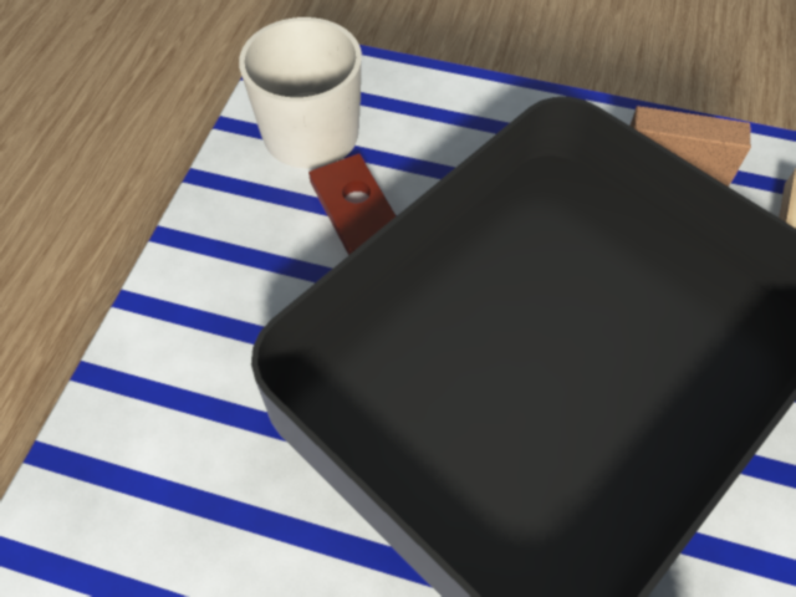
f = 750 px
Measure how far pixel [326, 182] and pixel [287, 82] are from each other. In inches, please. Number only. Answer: 4
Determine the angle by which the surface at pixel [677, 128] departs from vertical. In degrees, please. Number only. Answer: 89
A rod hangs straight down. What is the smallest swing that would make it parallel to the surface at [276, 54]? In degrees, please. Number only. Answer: 4
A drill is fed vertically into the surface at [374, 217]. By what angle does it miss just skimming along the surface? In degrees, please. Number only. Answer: 90
